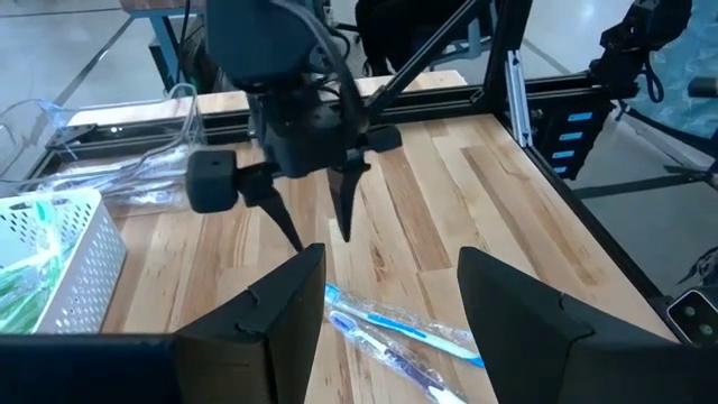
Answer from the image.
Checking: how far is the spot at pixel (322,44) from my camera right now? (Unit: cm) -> 21.4
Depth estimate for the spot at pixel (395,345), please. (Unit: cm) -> 34.6
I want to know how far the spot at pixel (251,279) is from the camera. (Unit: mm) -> 408
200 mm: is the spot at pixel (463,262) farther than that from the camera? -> no
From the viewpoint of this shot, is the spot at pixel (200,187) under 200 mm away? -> no
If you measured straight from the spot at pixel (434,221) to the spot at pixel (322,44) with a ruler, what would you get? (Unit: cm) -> 29.9
